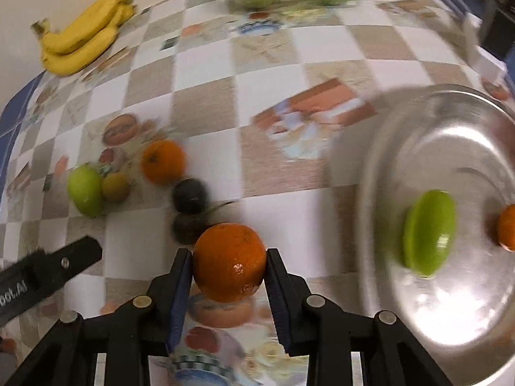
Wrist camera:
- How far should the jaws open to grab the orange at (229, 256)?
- 3.4 centimeters.
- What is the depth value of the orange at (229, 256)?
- 10.6 centimeters.
